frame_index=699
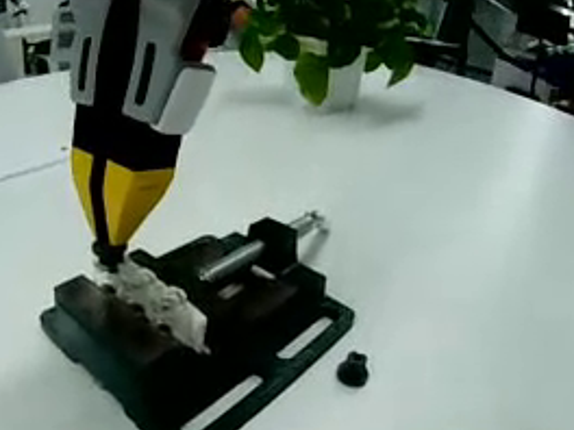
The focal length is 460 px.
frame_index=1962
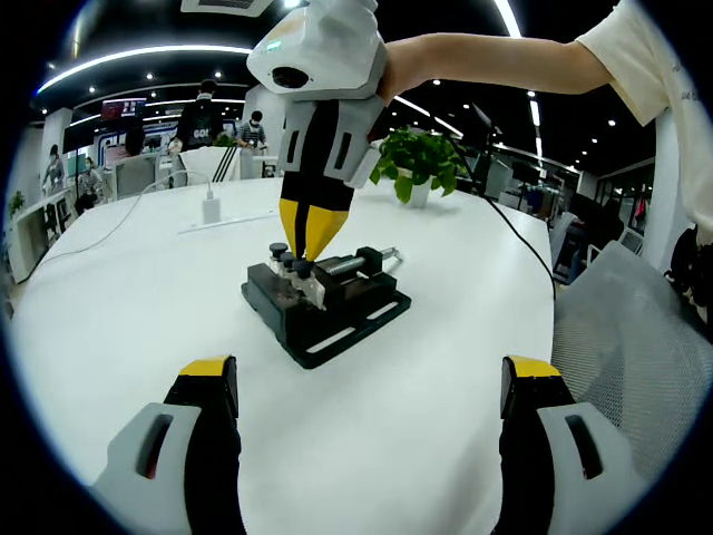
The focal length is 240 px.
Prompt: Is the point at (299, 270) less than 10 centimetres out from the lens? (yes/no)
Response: No.

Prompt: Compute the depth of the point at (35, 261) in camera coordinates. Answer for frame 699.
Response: 30.2 centimetres.

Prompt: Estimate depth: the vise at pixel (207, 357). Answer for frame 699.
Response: 21.4 centimetres.

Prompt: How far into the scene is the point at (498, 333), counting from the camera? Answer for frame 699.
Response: 29.9 centimetres.

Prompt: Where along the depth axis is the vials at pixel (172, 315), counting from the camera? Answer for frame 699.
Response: 20.4 centimetres.

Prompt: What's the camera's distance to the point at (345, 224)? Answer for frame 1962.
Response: 51.4 centimetres.

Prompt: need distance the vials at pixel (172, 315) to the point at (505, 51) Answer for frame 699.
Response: 493.5 centimetres.

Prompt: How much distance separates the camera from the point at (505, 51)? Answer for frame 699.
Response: 416.9 centimetres.

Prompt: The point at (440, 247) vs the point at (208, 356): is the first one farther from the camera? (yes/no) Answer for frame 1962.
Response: Yes.

